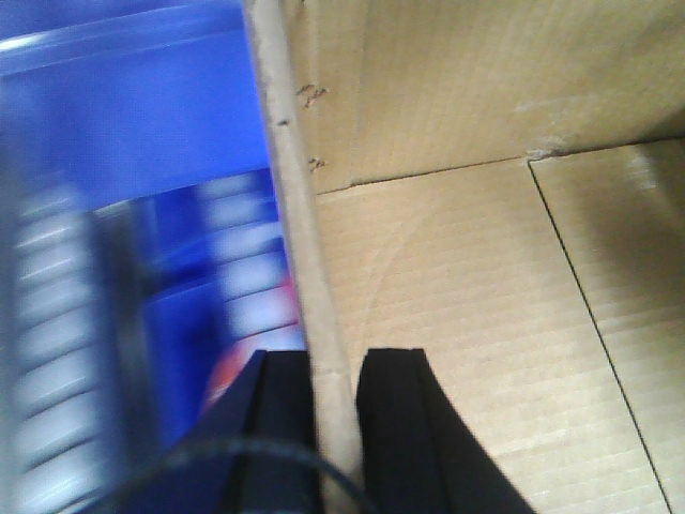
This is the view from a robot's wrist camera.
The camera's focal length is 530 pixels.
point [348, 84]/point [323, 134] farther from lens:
point [323, 134]
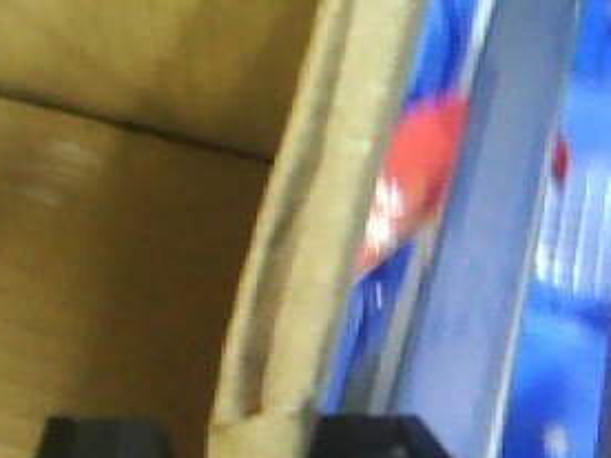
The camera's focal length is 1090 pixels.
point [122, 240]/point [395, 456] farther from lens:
point [122, 240]
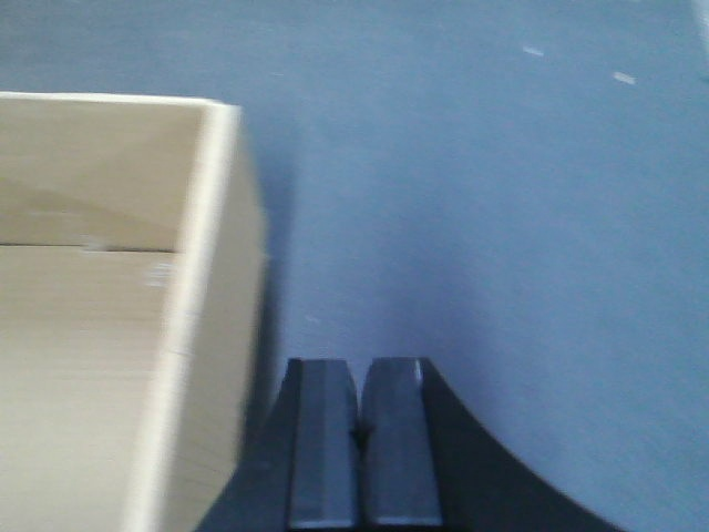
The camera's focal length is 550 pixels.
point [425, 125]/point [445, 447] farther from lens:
point [425, 125]
